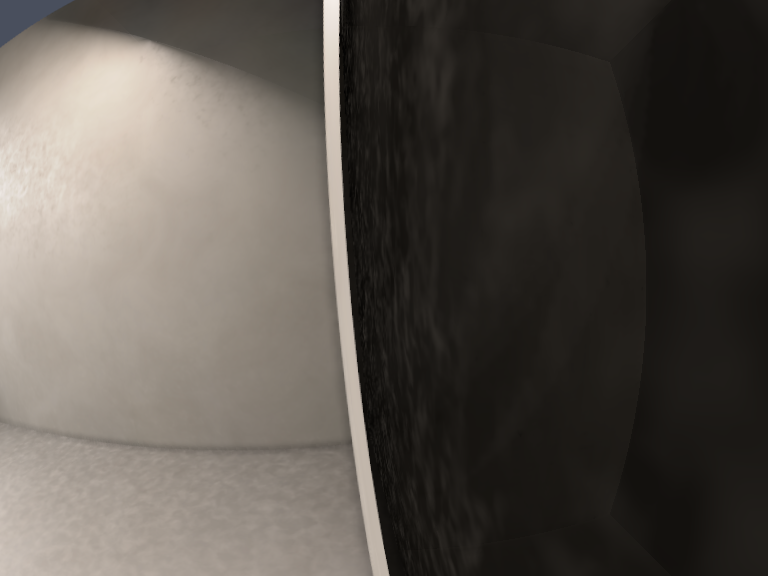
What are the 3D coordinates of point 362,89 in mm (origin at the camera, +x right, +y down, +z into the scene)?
(-45, -419, 619)

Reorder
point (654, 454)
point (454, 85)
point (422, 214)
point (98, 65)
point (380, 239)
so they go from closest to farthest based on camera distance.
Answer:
point (654, 454)
point (454, 85)
point (422, 214)
point (380, 239)
point (98, 65)

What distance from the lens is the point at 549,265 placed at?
0.118 meters

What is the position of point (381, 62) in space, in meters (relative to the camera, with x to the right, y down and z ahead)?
(-0.004, -0.316, 0.395)

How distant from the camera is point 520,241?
138 millimetres

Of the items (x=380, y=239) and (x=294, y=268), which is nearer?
(x=380, y=239)

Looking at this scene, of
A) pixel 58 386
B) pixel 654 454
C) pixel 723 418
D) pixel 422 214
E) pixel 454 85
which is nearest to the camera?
pixel 723 418

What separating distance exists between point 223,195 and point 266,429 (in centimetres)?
92.4

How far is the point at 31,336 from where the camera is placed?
3.193 feet

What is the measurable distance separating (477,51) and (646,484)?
20.2 cm

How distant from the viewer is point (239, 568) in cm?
61.2

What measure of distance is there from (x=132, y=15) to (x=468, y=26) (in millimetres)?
1828

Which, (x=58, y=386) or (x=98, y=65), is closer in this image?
(x=98, y=65)

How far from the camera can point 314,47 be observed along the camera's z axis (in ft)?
3.466

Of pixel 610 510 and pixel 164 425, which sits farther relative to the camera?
pixel 164 425

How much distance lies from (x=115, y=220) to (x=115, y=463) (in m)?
1.030

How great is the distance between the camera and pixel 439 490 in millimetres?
295

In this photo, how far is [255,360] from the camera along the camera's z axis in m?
1.176

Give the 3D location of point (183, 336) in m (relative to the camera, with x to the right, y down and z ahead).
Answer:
(-0.772, 0.187, 1.119)

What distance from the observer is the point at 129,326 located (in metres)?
1.075

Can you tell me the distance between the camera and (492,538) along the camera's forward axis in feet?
0.555

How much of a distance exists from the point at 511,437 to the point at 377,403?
750 millimetres

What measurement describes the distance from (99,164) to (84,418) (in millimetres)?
1182
